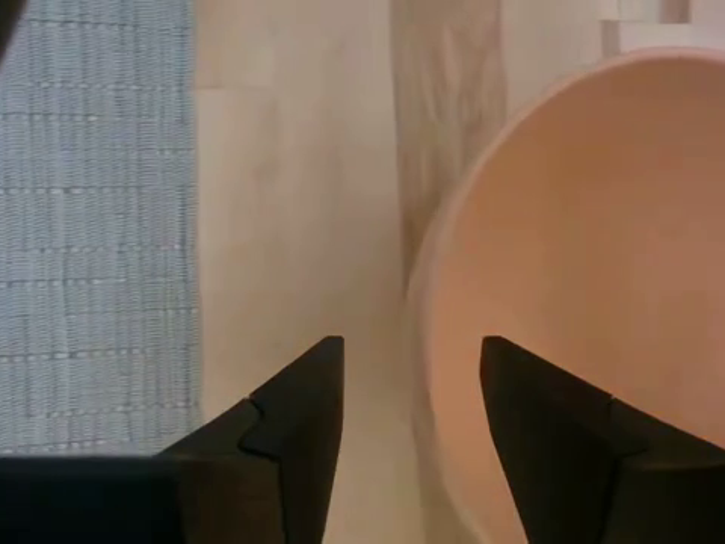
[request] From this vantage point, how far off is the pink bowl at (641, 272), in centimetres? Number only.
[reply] 18.3
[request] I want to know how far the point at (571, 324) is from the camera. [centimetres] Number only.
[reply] 18.4
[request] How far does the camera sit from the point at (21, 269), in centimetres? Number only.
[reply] 16.0
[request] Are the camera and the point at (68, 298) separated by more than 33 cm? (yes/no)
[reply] No.
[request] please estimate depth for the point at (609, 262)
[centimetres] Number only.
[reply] 18.3
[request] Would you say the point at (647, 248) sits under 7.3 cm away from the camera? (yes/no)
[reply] No.
